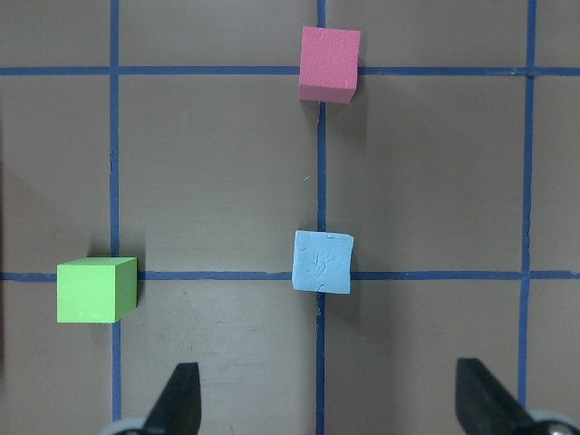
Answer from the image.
Q1. How far forward until the jaws are level with the block located at [329, 56]? (Unit: centimeters) Spell it out.
A1. twenty-nine centimetres

Q2. Left of the end effector or right of it, where's the block located at [329, 56]?
A2. right

Q3. For the gripper to line up with the block located at [329, 56], what vertical move in the end effector's frame is needed? (Unit: centimeters) Spell it out.
A3. up by nineteen centimetres

